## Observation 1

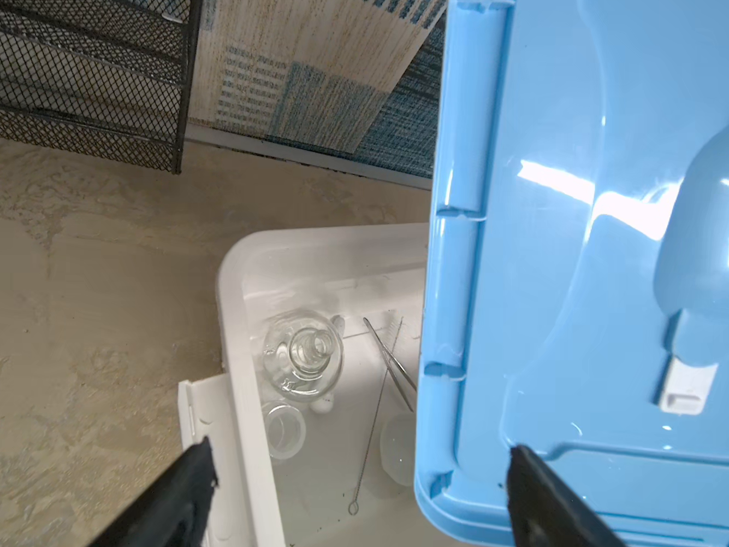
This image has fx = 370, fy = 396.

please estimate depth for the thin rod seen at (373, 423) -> About 400 millimetres.
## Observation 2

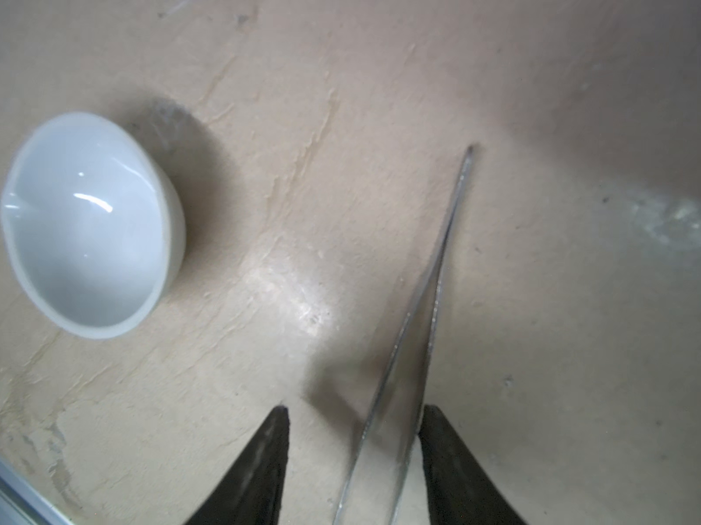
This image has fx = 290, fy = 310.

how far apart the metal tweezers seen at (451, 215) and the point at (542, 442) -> Roughly 77 millimetres in a straight line.
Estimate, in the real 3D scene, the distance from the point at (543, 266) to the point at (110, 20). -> Straight line: 170 millimetres.
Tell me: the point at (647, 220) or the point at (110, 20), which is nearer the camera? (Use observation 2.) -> The point at (647, 220) sits closer.
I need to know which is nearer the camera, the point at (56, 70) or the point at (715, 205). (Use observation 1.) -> The point at (715, 205) is the nearer one.
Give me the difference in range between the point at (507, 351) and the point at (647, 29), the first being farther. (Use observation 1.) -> Roughly 43 millimetres.
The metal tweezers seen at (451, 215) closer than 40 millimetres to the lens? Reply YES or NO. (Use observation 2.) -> NO.
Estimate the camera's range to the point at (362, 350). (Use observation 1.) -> 423 millimetres.
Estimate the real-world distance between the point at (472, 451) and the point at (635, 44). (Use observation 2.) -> My estimate is 125 millimetres.
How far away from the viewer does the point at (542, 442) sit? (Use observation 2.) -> I'd say 97 millimetres.
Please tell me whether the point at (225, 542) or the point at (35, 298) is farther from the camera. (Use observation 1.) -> That's the point at (35, 298).
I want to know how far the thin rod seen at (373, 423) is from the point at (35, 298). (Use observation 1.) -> About 324 millimetres.
